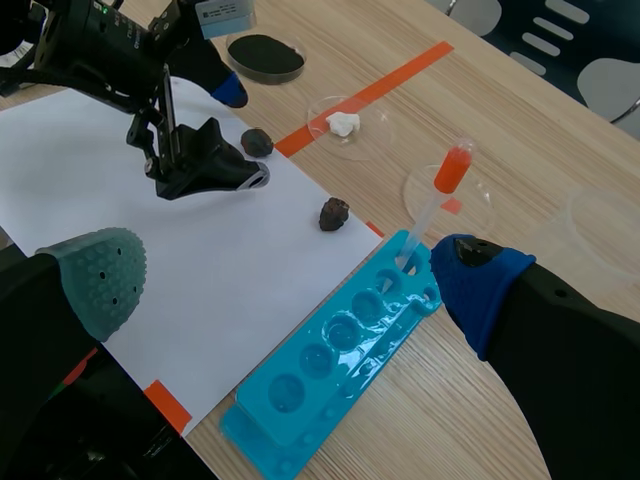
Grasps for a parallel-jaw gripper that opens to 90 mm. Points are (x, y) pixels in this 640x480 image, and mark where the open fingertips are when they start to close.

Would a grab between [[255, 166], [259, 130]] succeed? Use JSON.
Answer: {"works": true}

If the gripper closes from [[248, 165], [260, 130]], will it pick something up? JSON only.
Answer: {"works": true}

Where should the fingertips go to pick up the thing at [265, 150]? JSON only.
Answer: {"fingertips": [[226, 143], [285, 152]]}

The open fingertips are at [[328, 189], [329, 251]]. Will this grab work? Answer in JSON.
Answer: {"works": true}

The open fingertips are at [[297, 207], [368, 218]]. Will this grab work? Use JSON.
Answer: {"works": true}

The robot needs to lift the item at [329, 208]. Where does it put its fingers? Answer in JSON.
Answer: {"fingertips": [[308, 209], [356, 228]]}

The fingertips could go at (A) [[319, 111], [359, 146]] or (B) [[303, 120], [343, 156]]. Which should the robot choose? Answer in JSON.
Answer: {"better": "A", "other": "misses"}

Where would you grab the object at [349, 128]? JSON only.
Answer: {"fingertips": [[324, 136], [363, 120]]}

